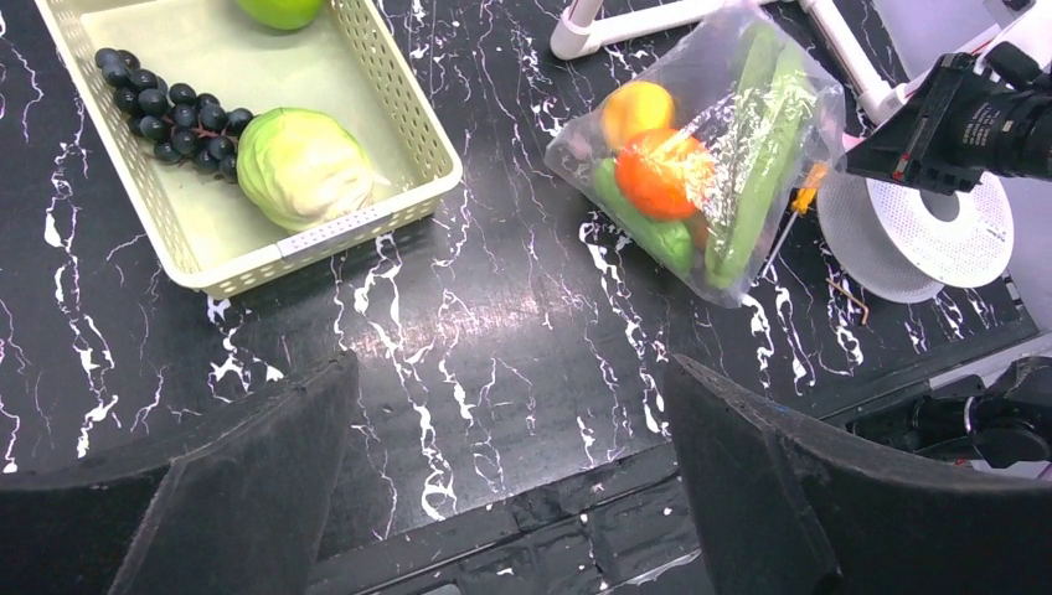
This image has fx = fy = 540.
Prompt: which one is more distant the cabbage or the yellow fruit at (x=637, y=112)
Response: The yellow fruit

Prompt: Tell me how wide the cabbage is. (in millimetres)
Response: 84mm

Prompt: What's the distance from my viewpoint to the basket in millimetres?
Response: 479mm

